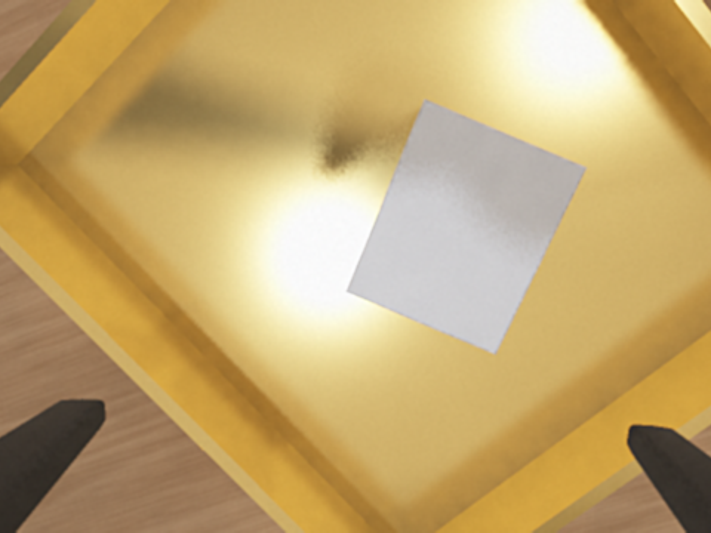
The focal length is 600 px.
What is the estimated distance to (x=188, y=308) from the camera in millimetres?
264

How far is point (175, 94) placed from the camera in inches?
9.62

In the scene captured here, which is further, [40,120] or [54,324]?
[54,324]

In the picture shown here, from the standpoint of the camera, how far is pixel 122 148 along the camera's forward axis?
25.1cm

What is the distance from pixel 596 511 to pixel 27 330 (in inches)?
10.62

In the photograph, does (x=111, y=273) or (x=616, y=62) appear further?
(x=111, y=273)

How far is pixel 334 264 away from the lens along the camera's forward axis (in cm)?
25.3

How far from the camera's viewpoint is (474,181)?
0.624 feet

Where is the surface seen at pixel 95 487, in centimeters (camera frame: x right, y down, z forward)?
(-12.4, 10.6, 29.2)

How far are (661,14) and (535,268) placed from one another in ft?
0.310

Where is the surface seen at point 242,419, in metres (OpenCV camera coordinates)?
(-0.048, 0.065, 0.257)

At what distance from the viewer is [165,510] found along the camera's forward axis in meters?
0.291

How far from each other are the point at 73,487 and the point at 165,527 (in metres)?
0.048

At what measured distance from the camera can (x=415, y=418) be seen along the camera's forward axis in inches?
10.40

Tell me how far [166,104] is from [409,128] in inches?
3.87

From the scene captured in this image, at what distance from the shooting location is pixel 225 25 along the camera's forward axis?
0.776 ft
